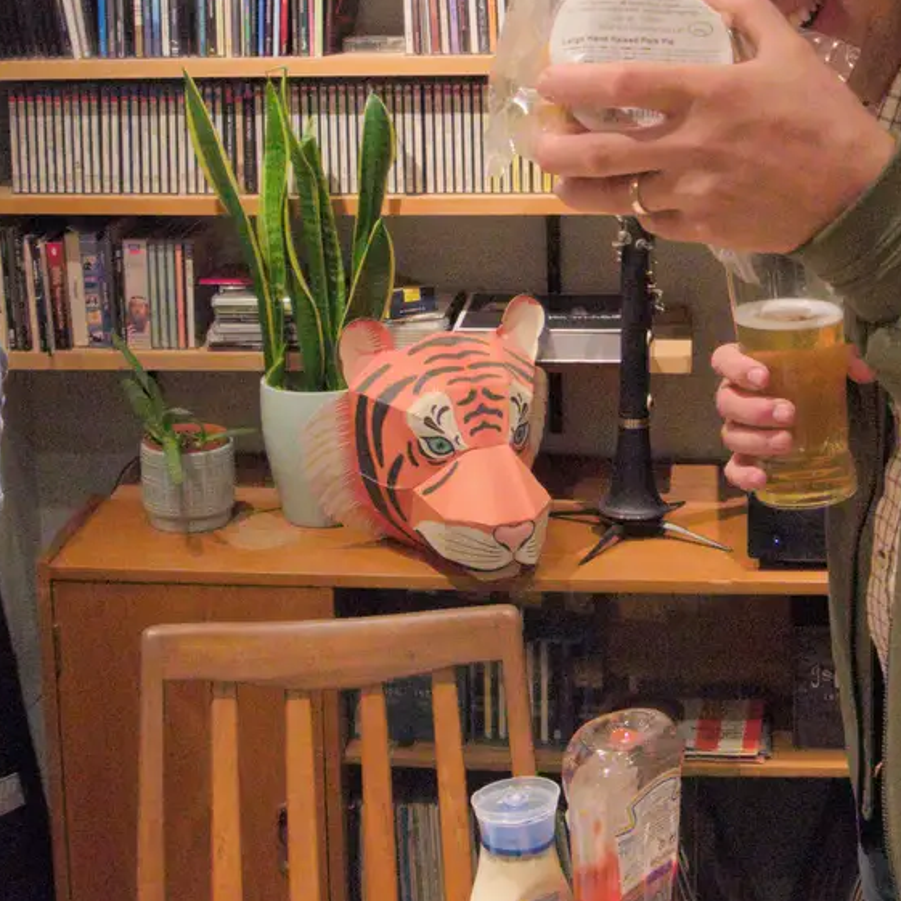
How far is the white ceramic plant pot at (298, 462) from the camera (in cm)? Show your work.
Opposite edges: (298, 390), (295, 525)
Physical size: about 21.1 cm
Size in the image = sqrt((298 - 295)^2 + (525 - 390)^2) = 135 px
Focal length: about 1910 px
Distance from the camera = focal length * physical size / size in the image = 1910 * 21.1 / 135 = 298.5 cm
